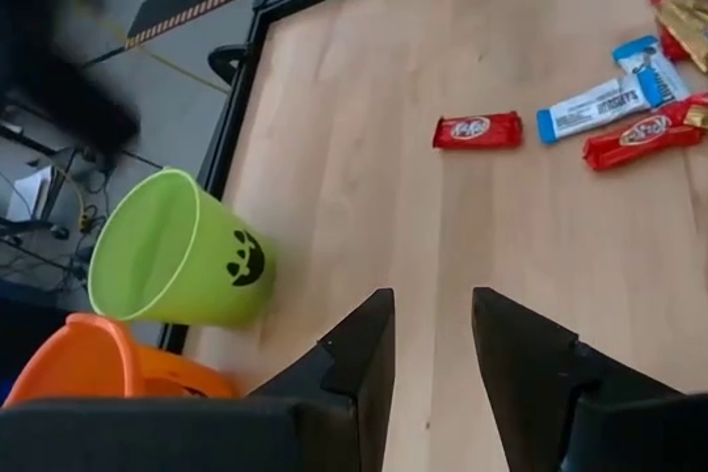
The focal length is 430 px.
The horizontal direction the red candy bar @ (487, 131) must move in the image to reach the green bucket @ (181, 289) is left.
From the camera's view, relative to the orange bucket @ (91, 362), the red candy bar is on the right.
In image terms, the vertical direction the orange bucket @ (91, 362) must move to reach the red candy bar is up.
